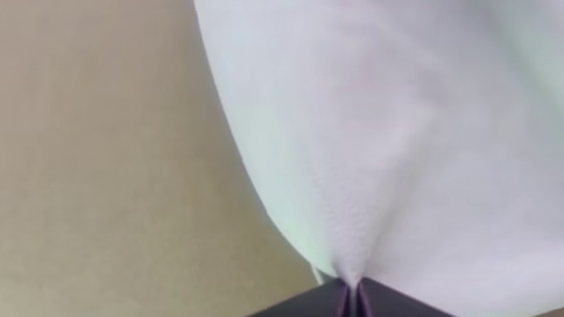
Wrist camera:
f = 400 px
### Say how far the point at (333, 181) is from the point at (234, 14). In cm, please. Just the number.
8.3

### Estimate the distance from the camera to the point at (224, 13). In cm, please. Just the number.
16.8

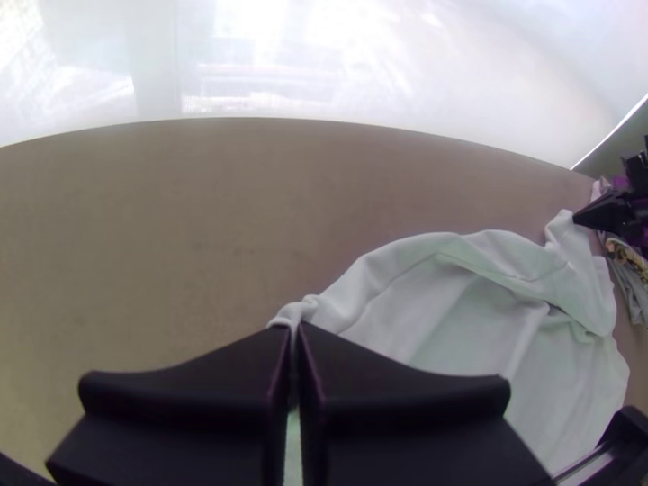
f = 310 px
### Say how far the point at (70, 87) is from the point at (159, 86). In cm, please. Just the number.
12.2

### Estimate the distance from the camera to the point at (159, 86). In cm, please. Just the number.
28.3

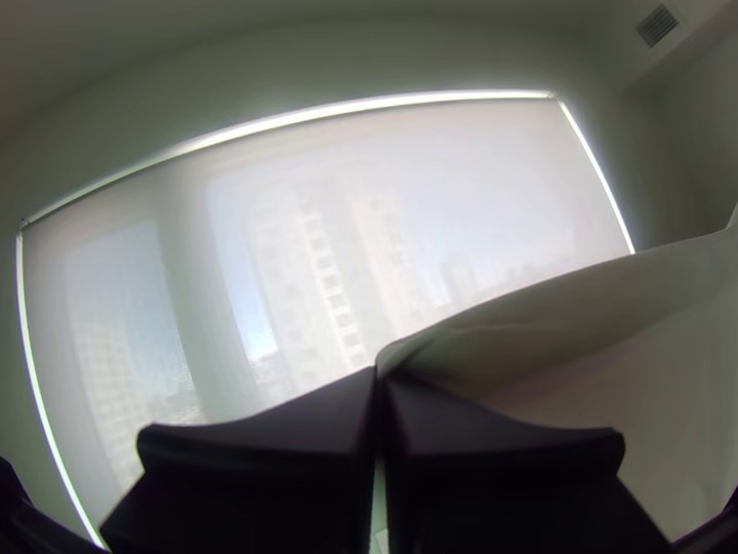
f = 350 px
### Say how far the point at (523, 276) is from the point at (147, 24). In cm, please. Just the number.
130.9

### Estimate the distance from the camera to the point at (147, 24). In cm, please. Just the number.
66.7

